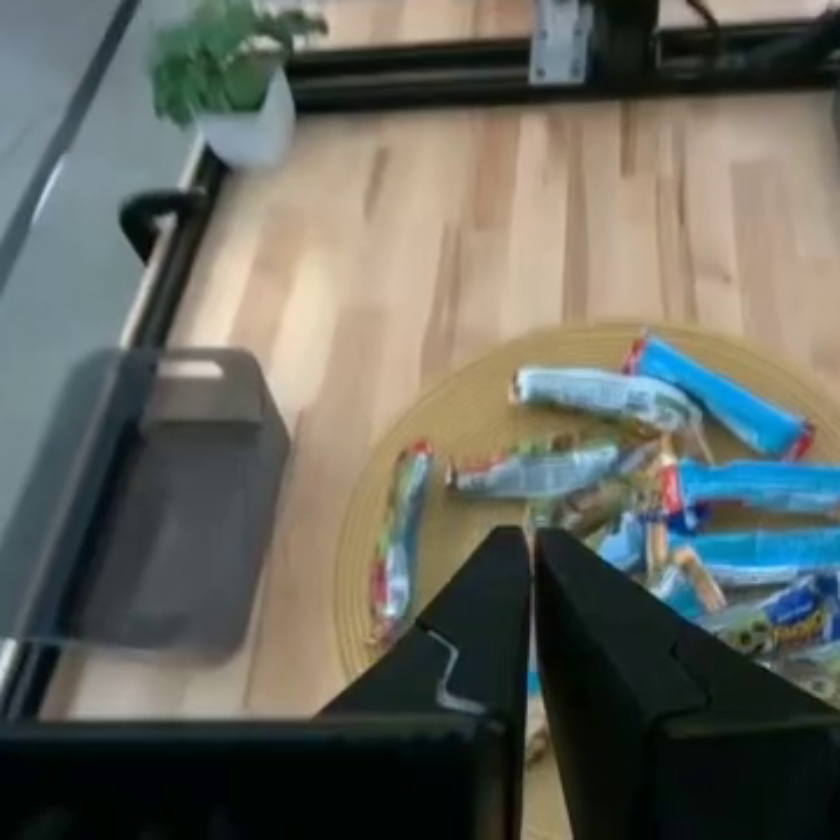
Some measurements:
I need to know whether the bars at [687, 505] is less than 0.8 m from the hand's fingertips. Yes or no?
Yes
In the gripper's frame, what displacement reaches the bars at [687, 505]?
Right: 0.123 m; down: 0.140 m; forward: 0.308 m
